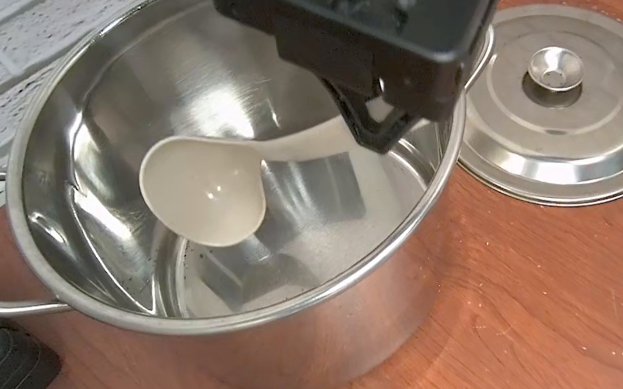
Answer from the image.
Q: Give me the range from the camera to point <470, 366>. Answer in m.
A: around 0.339 m
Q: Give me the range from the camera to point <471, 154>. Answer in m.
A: around 0.432 m
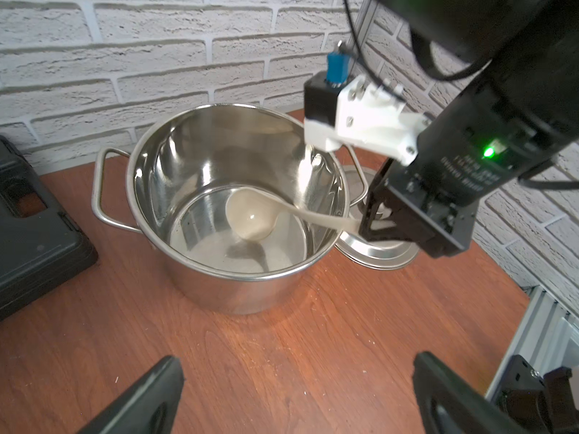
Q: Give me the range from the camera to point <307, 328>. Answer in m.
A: around 0.384 m
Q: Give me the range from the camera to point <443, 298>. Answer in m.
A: around 0.473 m
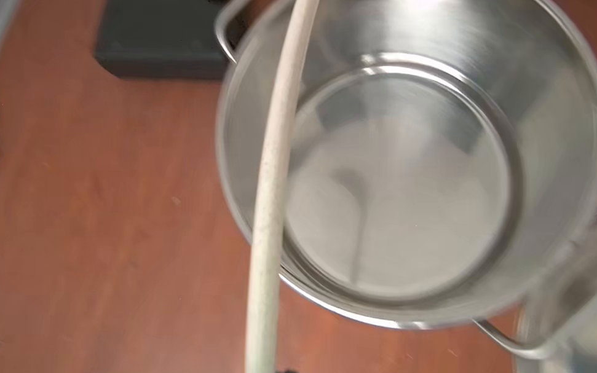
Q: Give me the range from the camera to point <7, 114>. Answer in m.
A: around 0.582 m
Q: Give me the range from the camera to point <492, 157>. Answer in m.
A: around 0.375 m
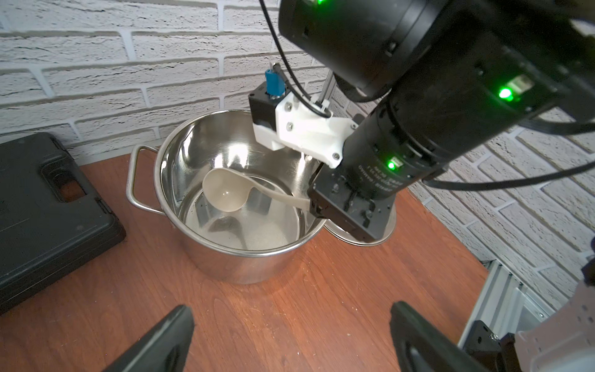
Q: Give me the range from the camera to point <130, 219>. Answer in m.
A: around 0.387 m
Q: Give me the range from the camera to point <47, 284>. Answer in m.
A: around 0.300 m
